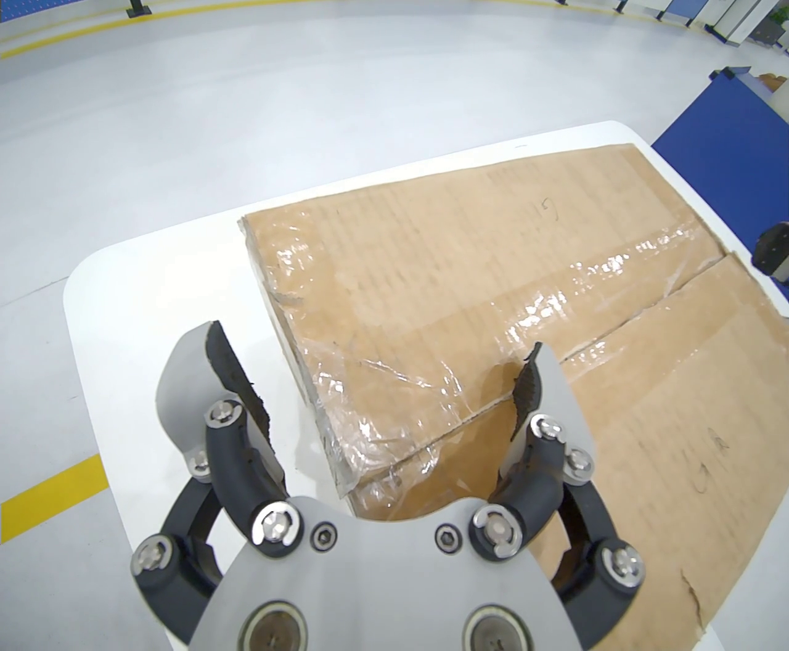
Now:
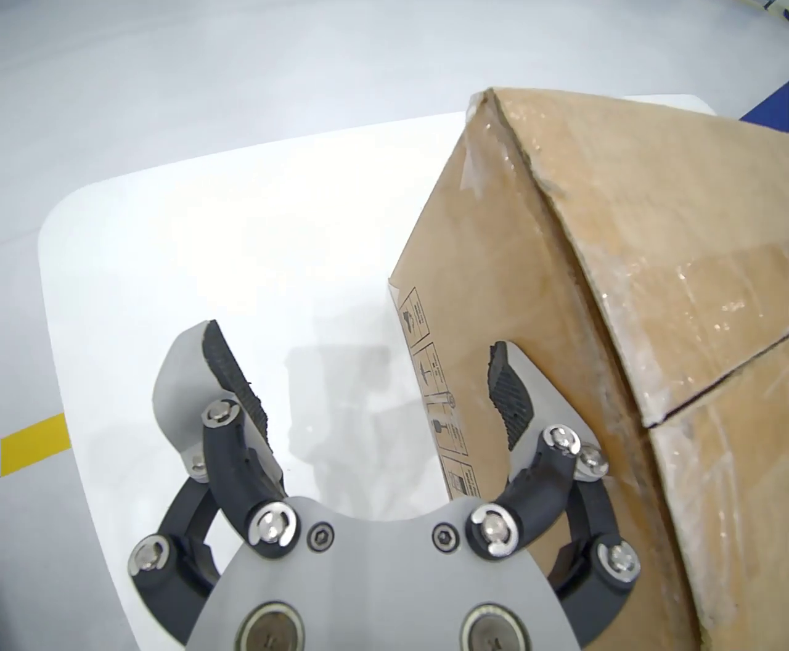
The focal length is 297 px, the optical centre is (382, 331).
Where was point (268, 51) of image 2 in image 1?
[241, 116]
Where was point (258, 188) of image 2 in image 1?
hidden
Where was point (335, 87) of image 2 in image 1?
[304, 144]
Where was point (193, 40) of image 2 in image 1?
[170, 111]
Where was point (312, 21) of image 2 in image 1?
[279, 88]
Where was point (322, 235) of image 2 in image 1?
hidden
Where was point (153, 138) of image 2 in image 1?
[138, 201]
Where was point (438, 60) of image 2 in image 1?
[395, 113]
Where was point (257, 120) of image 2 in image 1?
[236, 178]
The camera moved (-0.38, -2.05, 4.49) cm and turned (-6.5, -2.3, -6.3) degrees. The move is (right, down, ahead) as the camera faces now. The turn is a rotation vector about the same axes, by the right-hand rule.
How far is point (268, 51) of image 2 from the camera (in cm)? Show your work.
Same point in image 1: (241, 116)
Lens distortion: too large to triangulate
Estimated depth ≈ 117.6 cm
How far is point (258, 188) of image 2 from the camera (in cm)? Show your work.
Same point in image 1: hidden, so can't triangulate
Estimated depth ≈ 25.6 cm
